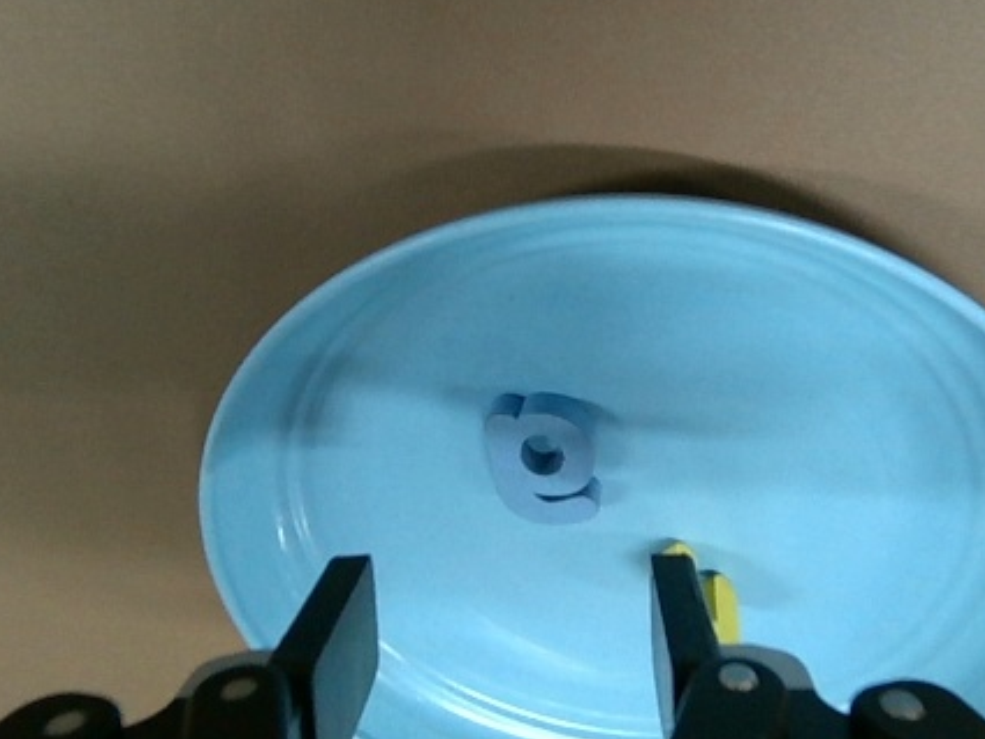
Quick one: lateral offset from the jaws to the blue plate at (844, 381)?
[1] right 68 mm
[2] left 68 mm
[1]
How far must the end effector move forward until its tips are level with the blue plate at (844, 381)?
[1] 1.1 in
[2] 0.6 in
[1]
